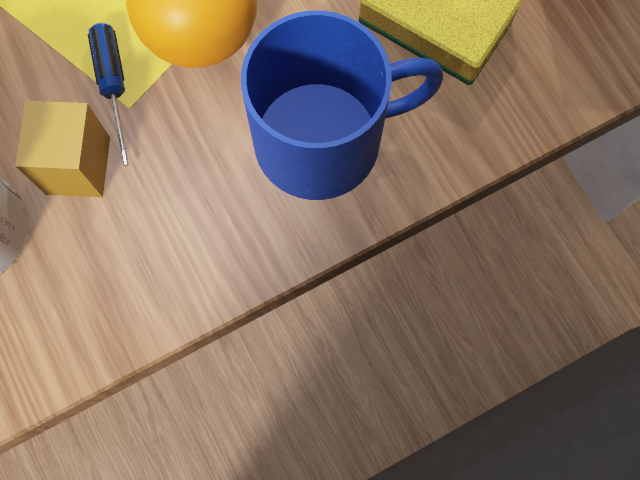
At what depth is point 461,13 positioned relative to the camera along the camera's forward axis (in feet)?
1.659

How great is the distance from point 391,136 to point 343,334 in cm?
60.9

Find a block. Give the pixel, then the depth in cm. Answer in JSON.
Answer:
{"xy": [63, 148], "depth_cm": 45.5}

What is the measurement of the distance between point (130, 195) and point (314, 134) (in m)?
0.124

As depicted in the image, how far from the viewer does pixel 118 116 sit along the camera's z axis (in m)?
0.505

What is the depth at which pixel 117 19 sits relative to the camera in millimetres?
534

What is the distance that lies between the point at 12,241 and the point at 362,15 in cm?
26.6

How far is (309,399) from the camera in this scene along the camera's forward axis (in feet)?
3.497

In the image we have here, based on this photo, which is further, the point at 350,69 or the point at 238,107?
the point at 238,107

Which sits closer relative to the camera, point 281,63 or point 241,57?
point 281,63

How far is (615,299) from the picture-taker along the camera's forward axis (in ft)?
3.616

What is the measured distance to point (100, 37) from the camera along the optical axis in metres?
0.512

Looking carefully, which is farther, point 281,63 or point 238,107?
point 238,107

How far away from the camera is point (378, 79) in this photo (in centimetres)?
45.5

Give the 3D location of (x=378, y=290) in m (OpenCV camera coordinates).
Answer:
(0.082, 0.071, 1.105)

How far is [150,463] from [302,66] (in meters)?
0.718

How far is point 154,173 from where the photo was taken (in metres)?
0.507

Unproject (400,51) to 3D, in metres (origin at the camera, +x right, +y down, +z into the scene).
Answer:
(0.054, -0.127, 0.529)
